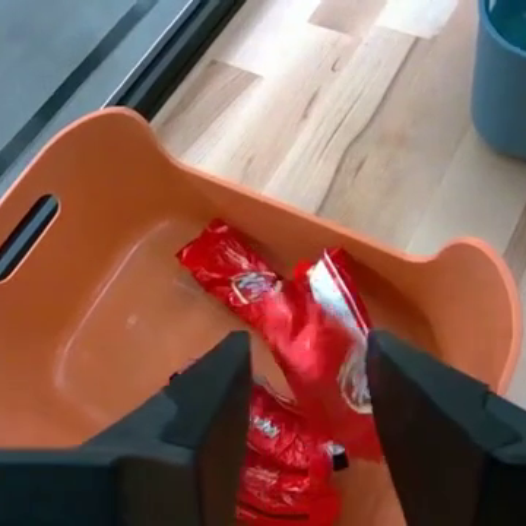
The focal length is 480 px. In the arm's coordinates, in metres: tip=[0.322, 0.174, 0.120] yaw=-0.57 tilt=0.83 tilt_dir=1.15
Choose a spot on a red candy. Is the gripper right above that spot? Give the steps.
Red candy: at (323, 344)
Spot straight below the gripper: (329, 412)
Offset right in the image ≈ 0.000 m
Offset up in the image ≈ 0.026 m
Image right, in the arm's axes = (cos(yaw), sin(yaw)) = (cos(-0.57), sin(-0.57)) = (0.842, -0.540)
Image up, in the arm's axes = (-sin(yaw), cos(yaw)) = (0.540, 0.842)
Move = offset right × image right + offset up × image up = 0.000 × (0.842, -0.540) + 0.026 × (0.540, 0.842) = (0.014, 0.022) m
Target = tip + move = (0.322, 0.174) + (0.014, 0.022) = (0.336, 0.196) m
Length of the move = √(0.014² + 0.022²) = 0.026 m
Lined up (within 0.02 m)? 0.026 ≥ 0.02, so no
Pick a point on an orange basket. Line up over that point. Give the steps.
Orange basket: at (73, 306)
Spot straight below the gripper: (329, 412)
Offset right in the image ≈ -0.128 m
Offset up in the image ≈ 0.061 m
Image right, in the arm's axes = (cos(yaw), sin(yaw)) = (cos(-0.57), sin(-0.57)) = (0.842, -0.540)
Image up, in the arm's axes = (-sin(yaw), cos(yaw)) = (0.540, 0.842)
Move = offset right × image right + offset up × image up = -0.128 × (0.842, -0.540) + 0.061 × (0.540, 0.842) = (-0.075, 0.120) m
Target = tip + move = (0.322, 0.174) + (-0.075, 0.120) = (0.247, 0.294) m
Length of the move = √((-0.075)² + 0.120²) = 0.142 m
Already lined up (within 0.02 m)? 0.142 ≥ 0.02, so no
